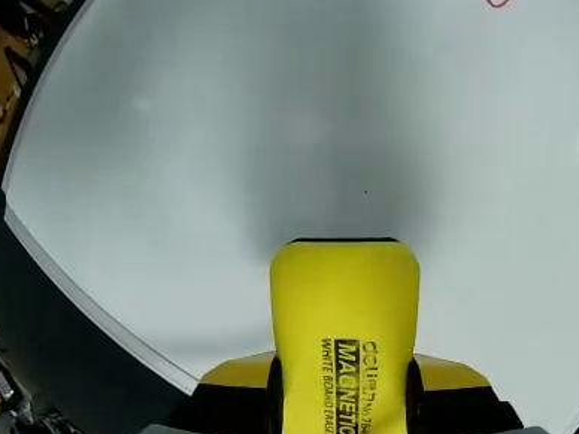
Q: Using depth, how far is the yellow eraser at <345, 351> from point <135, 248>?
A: 155 mm.
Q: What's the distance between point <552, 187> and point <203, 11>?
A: 263 mm.
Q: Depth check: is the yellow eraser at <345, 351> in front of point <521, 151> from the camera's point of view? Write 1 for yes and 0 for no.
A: 1
